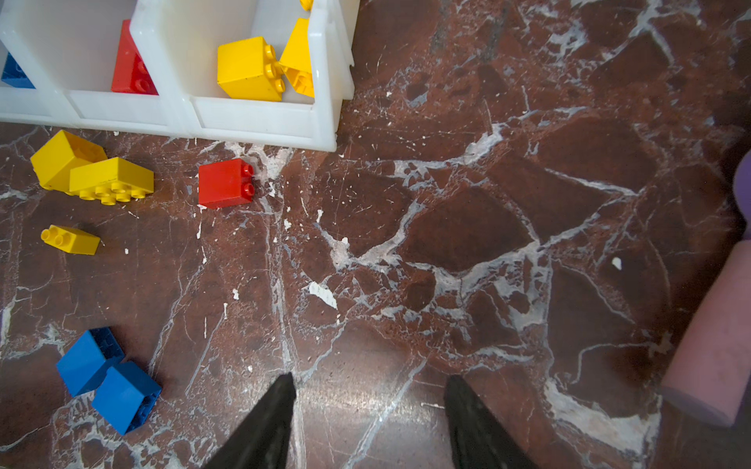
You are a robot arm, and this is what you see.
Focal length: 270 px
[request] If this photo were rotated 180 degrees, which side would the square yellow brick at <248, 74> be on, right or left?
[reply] Right
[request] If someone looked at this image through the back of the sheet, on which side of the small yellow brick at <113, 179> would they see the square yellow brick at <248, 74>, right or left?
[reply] Left
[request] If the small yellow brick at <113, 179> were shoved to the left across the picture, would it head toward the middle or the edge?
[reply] The edge
